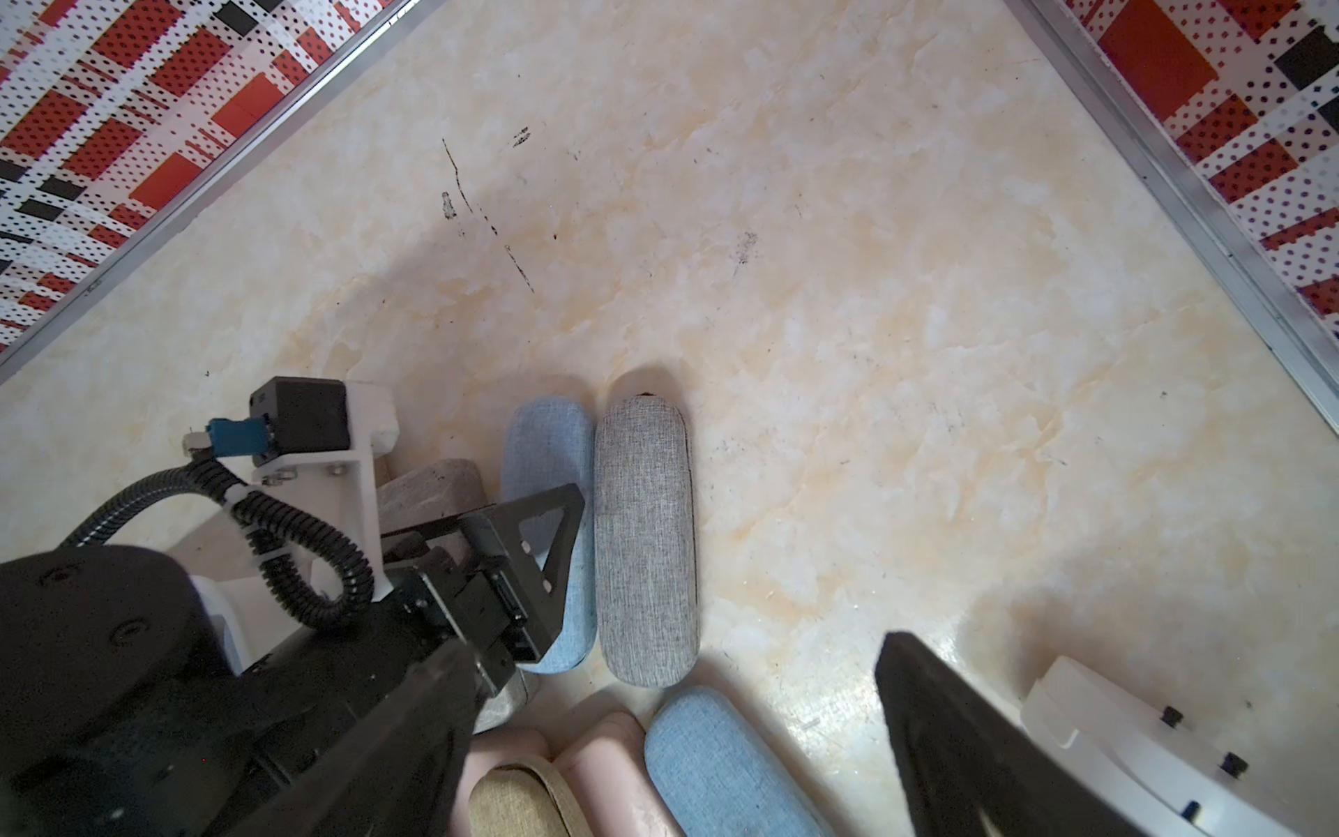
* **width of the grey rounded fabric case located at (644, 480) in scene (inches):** 2.4
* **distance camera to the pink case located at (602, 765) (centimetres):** 28.0
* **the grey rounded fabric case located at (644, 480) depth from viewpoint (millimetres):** 288
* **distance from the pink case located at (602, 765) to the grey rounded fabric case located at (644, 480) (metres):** 0.159
